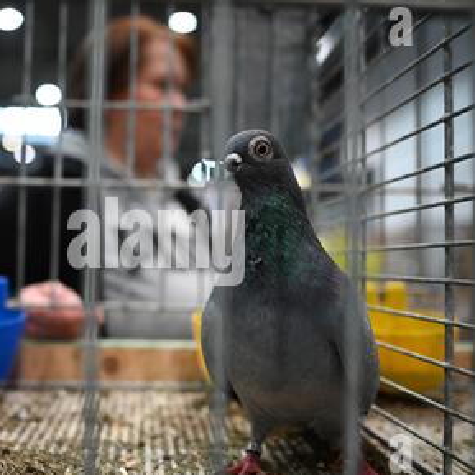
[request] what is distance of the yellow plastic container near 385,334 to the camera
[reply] 64.7cm
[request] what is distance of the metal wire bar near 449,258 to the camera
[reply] 54.5cm
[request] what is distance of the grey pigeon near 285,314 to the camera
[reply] 54.1cm
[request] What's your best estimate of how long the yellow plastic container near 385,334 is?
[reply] 22.3cm
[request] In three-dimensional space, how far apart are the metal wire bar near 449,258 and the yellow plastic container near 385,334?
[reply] 12.3cm
